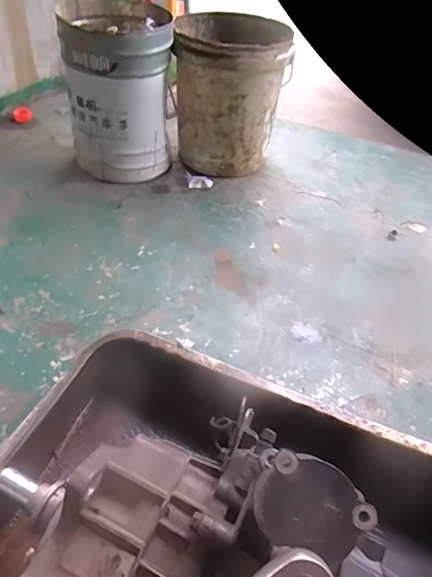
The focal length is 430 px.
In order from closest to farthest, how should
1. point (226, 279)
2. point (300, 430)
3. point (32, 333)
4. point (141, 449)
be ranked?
point (141, 449)
point (300, 430)
point (32, 333)
point (226, 279)

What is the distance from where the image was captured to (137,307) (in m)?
0.794

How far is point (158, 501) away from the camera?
0.376 m

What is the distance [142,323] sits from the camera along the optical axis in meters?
0.768

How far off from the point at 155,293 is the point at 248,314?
0.182 metres

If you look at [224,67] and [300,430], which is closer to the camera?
[300,430]

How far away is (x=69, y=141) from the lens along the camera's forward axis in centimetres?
120.6

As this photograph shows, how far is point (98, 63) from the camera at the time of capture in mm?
895

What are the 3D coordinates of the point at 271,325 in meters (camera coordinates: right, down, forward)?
(0.102, 0.067, 0.790)

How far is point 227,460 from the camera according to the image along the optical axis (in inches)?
15.67

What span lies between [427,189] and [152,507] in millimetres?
1075

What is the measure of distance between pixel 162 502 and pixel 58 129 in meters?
1.150

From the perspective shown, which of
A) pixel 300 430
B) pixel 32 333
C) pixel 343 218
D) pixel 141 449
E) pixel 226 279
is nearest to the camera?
pixel 141 449

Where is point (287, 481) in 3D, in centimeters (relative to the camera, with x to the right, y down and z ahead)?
(5.6, 15.1, 33.5)

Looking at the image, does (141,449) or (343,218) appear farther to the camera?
(343,218)

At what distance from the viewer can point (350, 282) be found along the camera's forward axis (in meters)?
0.892

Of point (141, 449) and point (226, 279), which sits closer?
point (141, 449)

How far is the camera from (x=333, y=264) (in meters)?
0.929

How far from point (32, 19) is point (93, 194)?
64.1cm

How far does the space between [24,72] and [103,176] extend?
0.519 metres

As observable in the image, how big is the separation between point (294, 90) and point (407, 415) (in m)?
1.595

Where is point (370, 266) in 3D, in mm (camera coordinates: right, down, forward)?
(327, -46, 931)

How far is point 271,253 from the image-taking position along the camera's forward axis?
37.10 inches
